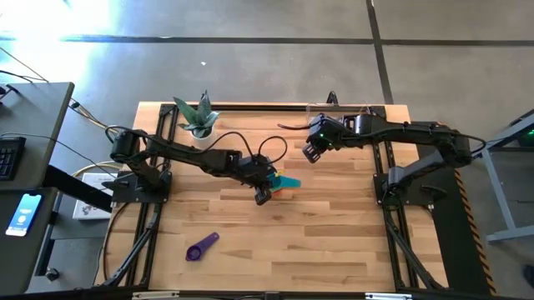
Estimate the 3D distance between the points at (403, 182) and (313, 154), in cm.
33.3
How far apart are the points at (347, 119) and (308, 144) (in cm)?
15.2
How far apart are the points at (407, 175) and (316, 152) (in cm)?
31.1
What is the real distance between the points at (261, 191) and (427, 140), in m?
0.48
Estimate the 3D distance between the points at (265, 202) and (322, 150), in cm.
24.4
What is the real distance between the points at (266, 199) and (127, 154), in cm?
41.6
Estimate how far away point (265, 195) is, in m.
0.84
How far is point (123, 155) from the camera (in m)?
0.68
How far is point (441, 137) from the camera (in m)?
0.64
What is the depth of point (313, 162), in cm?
81.8
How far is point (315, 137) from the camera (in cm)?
85.3
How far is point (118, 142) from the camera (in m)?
0.68
